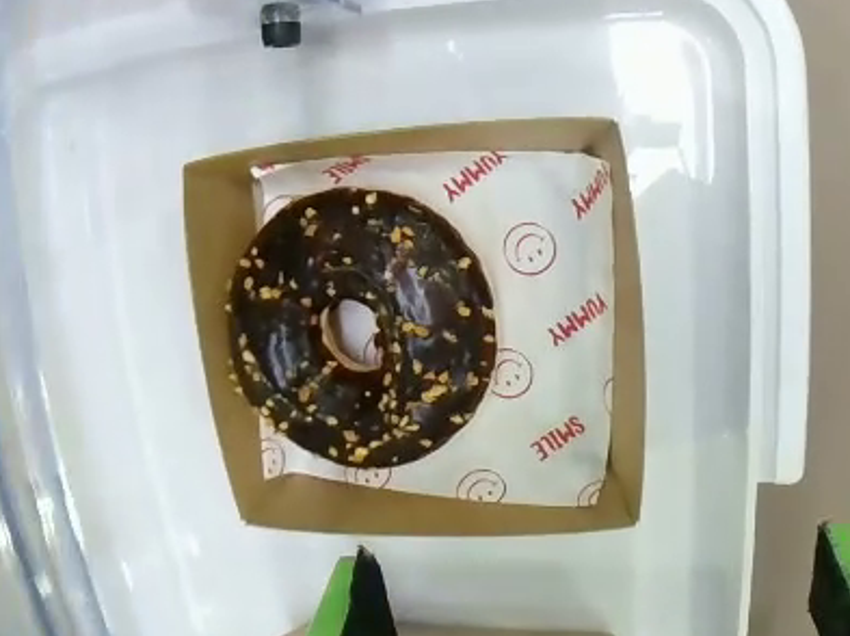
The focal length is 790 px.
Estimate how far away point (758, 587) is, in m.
0.291
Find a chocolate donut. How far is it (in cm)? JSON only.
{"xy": [373, 249], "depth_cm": 23.7}
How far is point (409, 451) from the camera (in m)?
0.250
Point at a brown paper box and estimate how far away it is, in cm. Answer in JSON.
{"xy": [219, 202], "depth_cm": 24.6}
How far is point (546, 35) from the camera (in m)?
0.238
